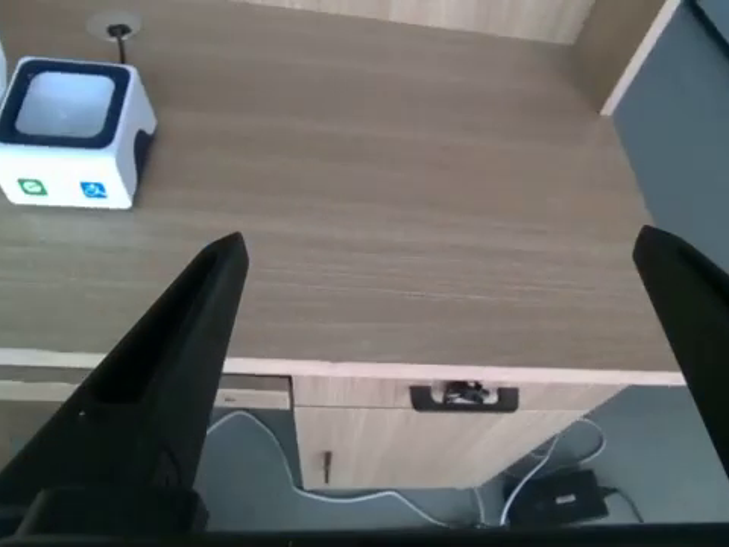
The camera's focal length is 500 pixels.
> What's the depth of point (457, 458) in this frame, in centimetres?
Its depth is about 64.7 cm.
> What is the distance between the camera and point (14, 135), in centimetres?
Point (14, 135) sits about 39.7 cm away.
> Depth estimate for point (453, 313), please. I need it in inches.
Estimated at 16.4 in.
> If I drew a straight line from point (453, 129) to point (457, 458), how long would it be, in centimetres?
Close to 41.5 cm.
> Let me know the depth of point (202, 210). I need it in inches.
The camera is 17.7 in from point (202, 210).
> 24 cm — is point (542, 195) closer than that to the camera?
No
